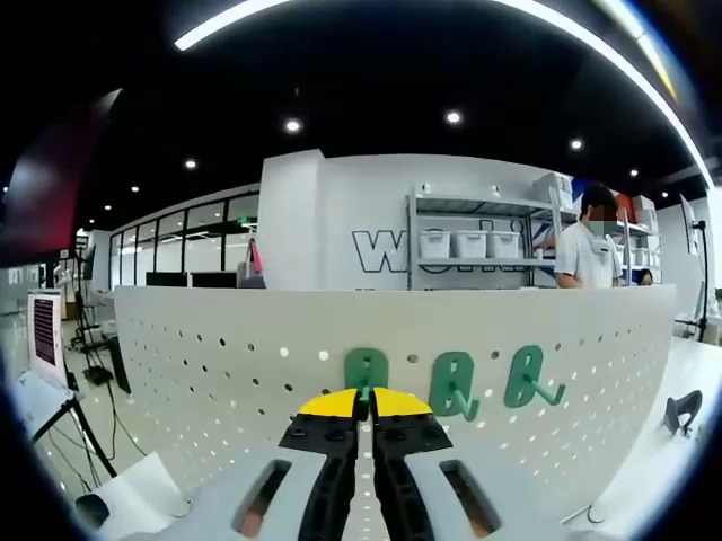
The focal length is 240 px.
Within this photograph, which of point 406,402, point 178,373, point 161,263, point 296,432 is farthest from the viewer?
point 161,263

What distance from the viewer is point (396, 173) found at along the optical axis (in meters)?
2.509

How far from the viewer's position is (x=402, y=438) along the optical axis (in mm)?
66

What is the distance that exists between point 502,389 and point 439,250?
193.5 centimetres

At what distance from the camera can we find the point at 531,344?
0.387ft

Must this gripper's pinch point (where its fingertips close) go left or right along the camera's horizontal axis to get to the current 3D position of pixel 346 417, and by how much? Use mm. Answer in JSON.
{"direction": "left", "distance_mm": 18}

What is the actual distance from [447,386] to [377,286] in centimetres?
239.7

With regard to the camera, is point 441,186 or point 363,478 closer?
point 363,478

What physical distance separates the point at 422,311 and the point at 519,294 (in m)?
0.061

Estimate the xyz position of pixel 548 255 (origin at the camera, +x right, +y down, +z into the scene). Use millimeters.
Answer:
(1951, -248, 1970)

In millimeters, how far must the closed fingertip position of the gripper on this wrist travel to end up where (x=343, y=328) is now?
36

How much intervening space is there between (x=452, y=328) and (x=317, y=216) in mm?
2444

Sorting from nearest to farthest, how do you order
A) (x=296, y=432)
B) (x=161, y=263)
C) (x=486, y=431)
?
(x=296, y=432) → (x=486, y=431) → (x=161, y=263)

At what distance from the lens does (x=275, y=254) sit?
2.396m

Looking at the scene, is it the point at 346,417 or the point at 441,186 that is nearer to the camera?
the point at 346,417

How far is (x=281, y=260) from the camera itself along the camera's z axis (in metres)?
2.388

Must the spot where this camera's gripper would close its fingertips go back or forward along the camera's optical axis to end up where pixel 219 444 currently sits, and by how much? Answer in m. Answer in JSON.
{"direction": "forward", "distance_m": 0.023}

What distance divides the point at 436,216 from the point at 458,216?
262 mm

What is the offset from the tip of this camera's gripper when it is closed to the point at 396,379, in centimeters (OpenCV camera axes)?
(0.7, 0.3, 0.1)

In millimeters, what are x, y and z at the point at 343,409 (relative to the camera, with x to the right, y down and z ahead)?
(-8, 51, 83)

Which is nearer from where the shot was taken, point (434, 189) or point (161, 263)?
point (434, 189)

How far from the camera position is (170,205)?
345.4cm

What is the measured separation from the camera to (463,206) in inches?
82.66

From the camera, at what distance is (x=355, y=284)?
2548 mm

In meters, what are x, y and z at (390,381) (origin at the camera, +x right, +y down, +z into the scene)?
(0.015, 0.060, 0.129)

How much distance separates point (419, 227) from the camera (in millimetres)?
2468

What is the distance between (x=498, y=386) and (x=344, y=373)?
0.316ft
